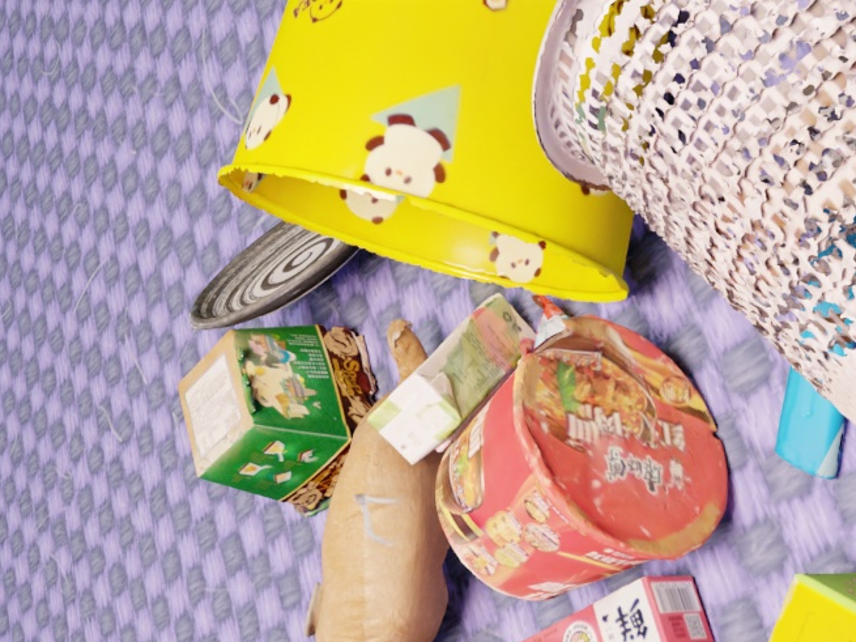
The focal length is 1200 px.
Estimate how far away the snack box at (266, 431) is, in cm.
86.4
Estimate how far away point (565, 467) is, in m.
0.597
